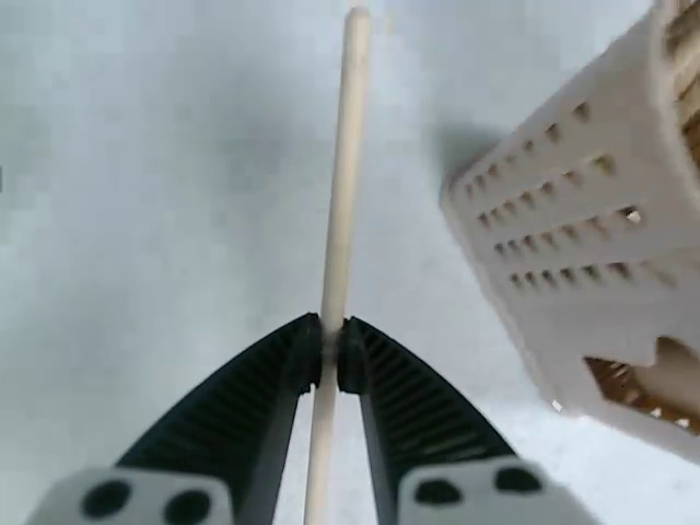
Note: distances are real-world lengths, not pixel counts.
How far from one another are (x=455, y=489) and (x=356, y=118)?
9.0 cm

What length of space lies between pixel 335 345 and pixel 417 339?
0.124 m

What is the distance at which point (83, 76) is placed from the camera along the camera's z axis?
0.241 metres

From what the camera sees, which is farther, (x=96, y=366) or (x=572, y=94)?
(x=96, y=366)

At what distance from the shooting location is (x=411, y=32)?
0.258m

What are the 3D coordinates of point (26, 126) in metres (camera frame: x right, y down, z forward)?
(-0.162, -0.066, 0.239)

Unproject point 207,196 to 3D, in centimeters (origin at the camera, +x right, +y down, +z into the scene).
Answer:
(-7.7, -3.3, 24.7)

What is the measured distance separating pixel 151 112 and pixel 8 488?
196mm

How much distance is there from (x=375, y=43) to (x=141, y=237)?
154 millimetres

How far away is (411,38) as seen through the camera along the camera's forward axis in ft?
0.846

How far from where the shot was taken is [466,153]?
0.261m

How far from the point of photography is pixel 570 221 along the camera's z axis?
16.5 centimetres

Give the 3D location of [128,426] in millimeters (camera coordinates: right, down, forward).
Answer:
(-114, 80, 242)

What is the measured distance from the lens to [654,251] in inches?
5.29

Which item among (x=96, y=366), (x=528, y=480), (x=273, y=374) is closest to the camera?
(x=528, y=480)

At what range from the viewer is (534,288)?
0.217 metres

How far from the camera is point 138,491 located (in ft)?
0.237

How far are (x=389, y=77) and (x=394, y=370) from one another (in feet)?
0.619

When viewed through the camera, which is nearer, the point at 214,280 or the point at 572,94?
the point at 572,94

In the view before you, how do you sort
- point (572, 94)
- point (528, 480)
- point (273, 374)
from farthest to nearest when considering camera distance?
point (572, 94) → point (273, 374) → point (528, 480)

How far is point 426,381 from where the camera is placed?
0.107 metres

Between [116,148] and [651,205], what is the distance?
9.07 inches
